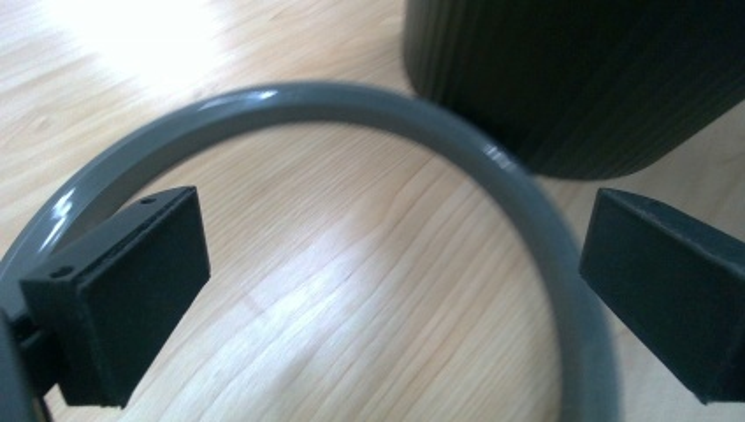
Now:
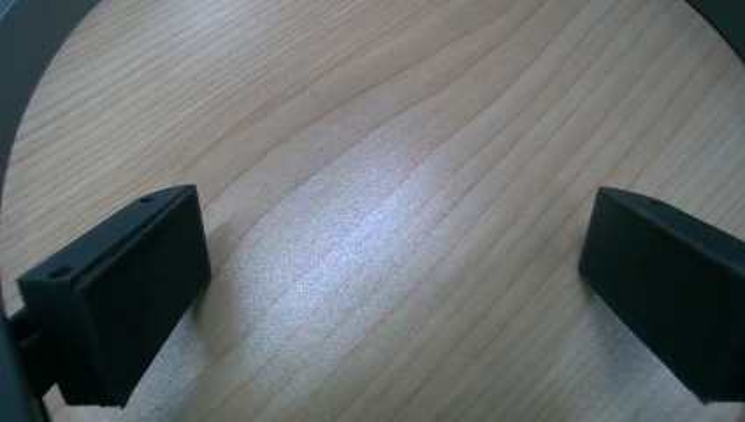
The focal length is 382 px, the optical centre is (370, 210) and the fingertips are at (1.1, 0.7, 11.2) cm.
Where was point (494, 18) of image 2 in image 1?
[369, 231]
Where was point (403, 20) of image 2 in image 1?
[310, 235]
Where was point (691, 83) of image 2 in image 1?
[496, 272]
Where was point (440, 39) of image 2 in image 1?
[332, 252]
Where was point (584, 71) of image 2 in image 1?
[428, 268]
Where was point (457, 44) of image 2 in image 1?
[344, 255]
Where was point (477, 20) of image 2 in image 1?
[358, 233]
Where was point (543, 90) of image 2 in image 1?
[401, 287]
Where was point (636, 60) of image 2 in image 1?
[464, 256]
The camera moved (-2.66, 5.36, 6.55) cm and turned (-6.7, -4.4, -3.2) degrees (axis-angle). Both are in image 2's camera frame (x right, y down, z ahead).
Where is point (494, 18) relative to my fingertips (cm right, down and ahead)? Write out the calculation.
Same point in image 1: (369, 231)
Lens distortion: small
Corrected for the turn = (369, 231) rotated by (6.7, 4.4, 3.2) degrees = (398, 187)
Shift in y = 187 - 18 = 169 px
Pixels from centre = 187 - 210 = -23 px
Depth = (focal length · move down - pixels from centre · move ahead) / shift = (382 · 5.36 - (-23) · 6.55) / 169 = (2047.52 - (-150.65)) / 169 = 2198.17 / 169 = 13.0 cm
Right of the camera = (x - centre x) · depth / focal length = (494 - 370) · 13.0 / 382 = 4.2 cm
Down from the camera = (y - centre y) · depth / focal length = (18 - 210) · 13.0 / 382 = -6.5 cm
From the fingertips = (right, down, depth) - fingertips = (4.2, -6.5, 13.0) - (1.1, 0.7, 11.2) = (3.1, -7.2, 1.8) cm
Between the fingers? no
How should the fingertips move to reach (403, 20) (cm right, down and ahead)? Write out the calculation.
Same point in image 1: (310, 235)
Lens distortion: small
Corrected for the turn = (310, 235) rotated by (6.7, 4.4, 3.2) degrees = (340, 188)
Shift in y = 188 - 20 = 168 px
Pixels from centre = 188 - 210 = -22 px
Depth = (focal length · move down - pixels from centre · move ahead) / shift = (382 · 5.36 - (-22) · 6.55) / 168 = (2047.52 - (-144.1)) / 168 = 2191.62 / 168 = 13.0 cm
Right of the camera = (x - centre x) · depth / focal length = (403 - 370) · 13.0 / 382 = 1.1 cm
Down from the camera = (y - centre y) · depth / focal length = (20 - 210) · 13.0 / 382 = -6.5 cm
From the fingertips = (right, down, depth) - fingertips = (1.1, -6.5, 13.0) - (1.1, 0.7, 11.2) = (0.0, -7.2, 1.8) cm
Between the fingers? no
